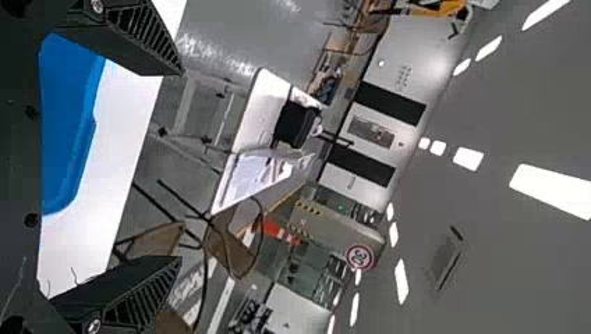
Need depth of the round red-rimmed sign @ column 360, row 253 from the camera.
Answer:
Roughly 192 inches.
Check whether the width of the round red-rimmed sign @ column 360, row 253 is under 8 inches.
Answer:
No.
